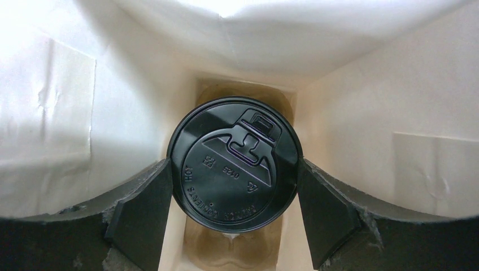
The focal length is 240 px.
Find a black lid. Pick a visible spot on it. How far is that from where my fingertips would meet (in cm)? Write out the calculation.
Where the fingertips would meet: at (235, 163), depth: about 15.0 cm
Black lid: at (235, 152), depth: about 14.8 cm
Ahead = object depth - fingertip depth = 14.8 - 15.0 = -0.2 cm
Right of the fingertips: about 0.0 cm
Down from the fingertips: about -0.7 cm
Straight-line distance = sqrt(ahead^2 + right^2 + down^2) = sqrt((-0.2)^2 + 0.0^2 + (-0.7)^2) = 0.7 cm
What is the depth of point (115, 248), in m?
0.075
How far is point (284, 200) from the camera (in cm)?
14.9
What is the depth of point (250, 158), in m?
0.149
